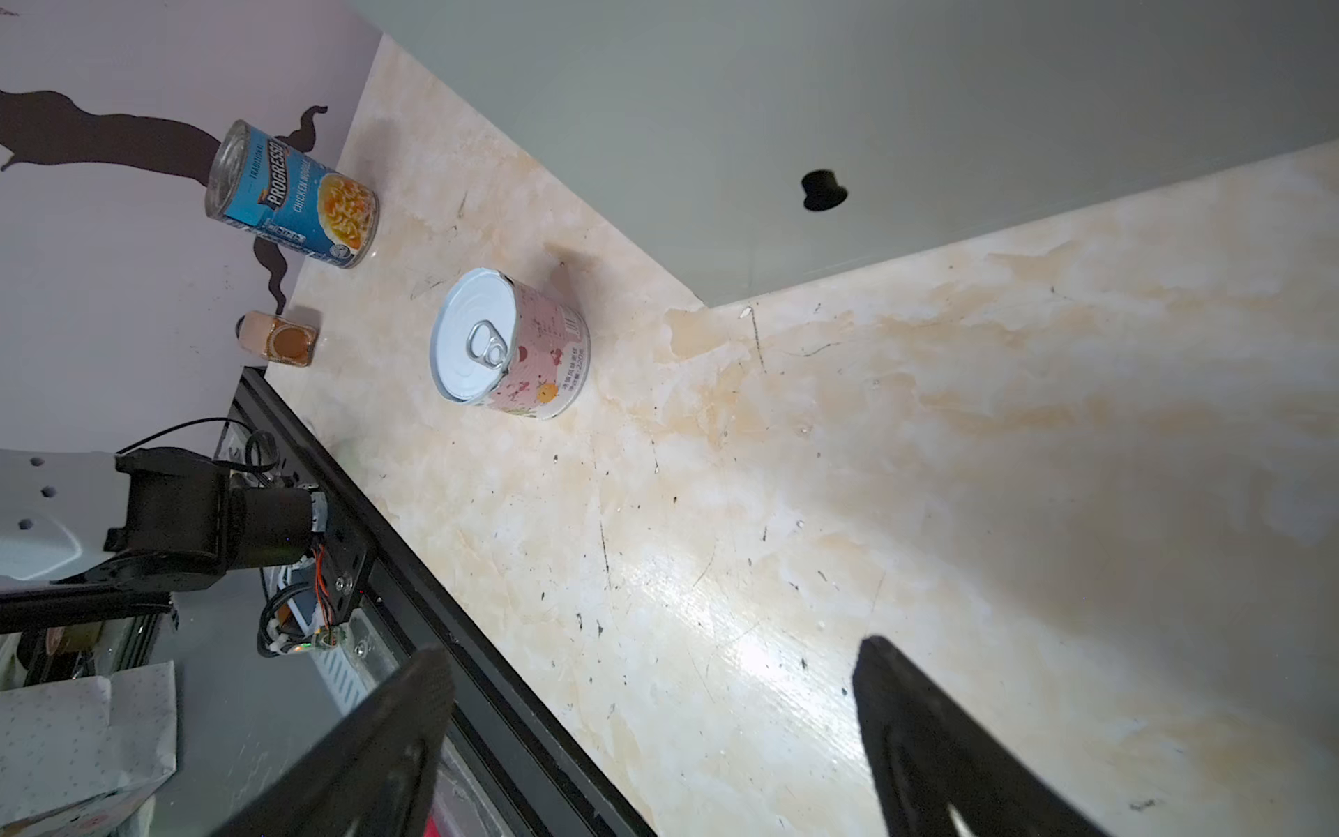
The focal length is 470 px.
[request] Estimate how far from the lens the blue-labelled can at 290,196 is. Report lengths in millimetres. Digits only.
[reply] 418
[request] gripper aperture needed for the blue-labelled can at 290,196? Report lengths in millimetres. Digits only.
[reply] 82
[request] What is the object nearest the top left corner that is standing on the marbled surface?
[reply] It is a can of Progresso chicken noodle soup.
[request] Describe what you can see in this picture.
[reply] Some cans and a small container stand on a cream marbled surface beside a large grey panel, with a robot arm at the left and my gripper's dark fingers at the bottom.
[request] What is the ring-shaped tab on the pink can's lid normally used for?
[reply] It is pulled to open the can.
